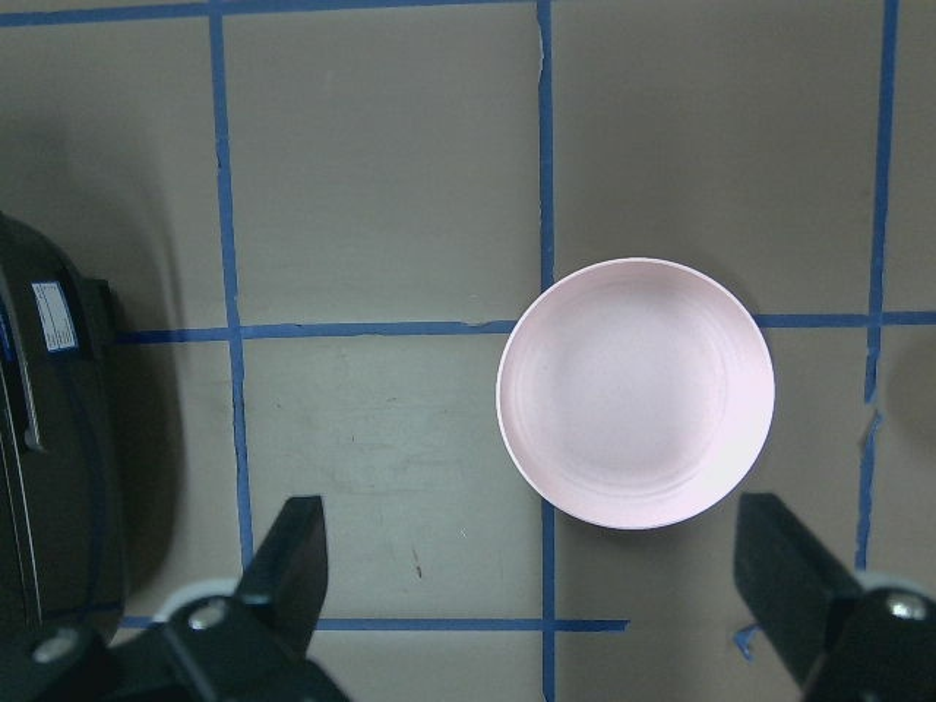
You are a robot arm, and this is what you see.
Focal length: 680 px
Question: Where along the depth axis is the plate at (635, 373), counting from the camera? Answer in cm.
Answer: 51.1

Question: Compared with the jaws, is the plate on the left or the right?
Answer: right

